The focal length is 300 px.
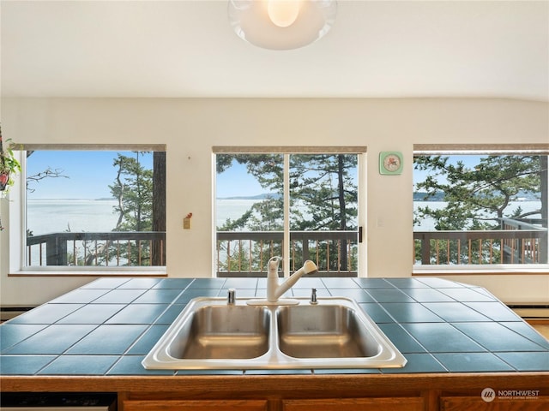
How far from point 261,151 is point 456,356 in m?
2.73

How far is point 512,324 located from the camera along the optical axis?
1.17 meters

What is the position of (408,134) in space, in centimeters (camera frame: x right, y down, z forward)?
(152, -81, 334)

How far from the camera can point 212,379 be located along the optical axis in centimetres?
85

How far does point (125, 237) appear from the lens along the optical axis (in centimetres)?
352

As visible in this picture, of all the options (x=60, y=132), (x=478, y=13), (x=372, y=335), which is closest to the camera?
(x=372, y=335)

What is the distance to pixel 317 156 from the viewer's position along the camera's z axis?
11.4 feet

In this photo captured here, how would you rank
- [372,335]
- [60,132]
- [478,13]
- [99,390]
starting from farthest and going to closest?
1. [60,132]
2. [478,13]
3. [372,335]
4. [99,390]

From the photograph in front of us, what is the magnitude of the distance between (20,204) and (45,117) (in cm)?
106

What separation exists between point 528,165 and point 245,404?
4.21 m

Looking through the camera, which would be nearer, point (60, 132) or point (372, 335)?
point (372, 335)

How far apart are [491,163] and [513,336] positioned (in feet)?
10.2

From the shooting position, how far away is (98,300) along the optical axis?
1445 mm

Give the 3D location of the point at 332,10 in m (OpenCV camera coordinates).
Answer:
(0.24, -0.79, 1.20)

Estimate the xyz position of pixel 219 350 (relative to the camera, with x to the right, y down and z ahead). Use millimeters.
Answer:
(-247, 650, 1318)

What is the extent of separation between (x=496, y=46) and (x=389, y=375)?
2650 millimetres

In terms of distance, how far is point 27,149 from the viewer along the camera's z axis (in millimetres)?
3311

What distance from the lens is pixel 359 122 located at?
333 cm

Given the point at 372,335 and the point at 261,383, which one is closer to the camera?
the point at 261,383

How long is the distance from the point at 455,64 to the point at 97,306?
125 inches

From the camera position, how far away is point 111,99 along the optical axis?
3.31 m

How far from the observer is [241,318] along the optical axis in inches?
54.8

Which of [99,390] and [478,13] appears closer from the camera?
[99,390]
